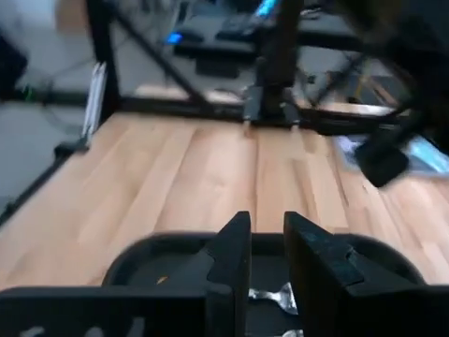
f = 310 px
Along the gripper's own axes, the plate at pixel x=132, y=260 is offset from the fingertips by 5 inches to the left, 6 inches down and 7 inches forward.
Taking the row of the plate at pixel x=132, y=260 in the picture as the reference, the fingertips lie above it.
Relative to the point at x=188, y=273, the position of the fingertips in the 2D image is higher.
